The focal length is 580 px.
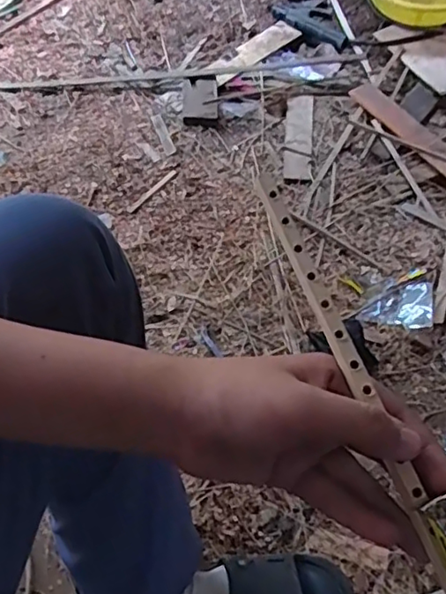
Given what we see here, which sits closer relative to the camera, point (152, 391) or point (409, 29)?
point (152, 391)

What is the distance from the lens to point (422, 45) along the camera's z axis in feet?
4.09

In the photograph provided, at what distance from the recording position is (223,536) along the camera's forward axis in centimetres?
73.4

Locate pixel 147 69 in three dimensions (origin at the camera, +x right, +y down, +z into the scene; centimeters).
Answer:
(-16.0, -47.7, 123.0)

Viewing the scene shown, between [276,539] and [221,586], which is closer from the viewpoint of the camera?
[221,586]

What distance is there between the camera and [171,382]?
29.9cm

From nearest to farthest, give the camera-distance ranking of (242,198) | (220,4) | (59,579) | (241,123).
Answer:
1. (59,579)
2. (242,198)
3. (241,123)
4. (220,4)

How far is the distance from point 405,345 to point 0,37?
1.05 meters

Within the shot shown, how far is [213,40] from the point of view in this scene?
4.271 feet

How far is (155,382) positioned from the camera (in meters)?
0.30

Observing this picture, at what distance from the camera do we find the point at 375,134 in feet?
3.64

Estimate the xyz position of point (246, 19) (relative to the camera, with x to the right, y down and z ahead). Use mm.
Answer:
(50, -626, 1344)

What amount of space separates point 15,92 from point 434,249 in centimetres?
85.0

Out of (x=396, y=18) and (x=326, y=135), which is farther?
(x=396, y=18)

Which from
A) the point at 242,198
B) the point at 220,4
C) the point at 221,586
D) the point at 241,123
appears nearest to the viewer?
the point at 221,586

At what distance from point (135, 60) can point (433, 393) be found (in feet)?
2.95

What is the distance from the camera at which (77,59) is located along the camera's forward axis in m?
1.22

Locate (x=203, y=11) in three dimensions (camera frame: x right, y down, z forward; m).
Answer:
(-0.048, -0.646, 1.342)

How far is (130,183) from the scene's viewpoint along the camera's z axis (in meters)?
1.03

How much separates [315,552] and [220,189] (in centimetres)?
61.2

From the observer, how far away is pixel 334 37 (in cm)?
128.8

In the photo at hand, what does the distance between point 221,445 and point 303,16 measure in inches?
49.87

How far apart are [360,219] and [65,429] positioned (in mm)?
794
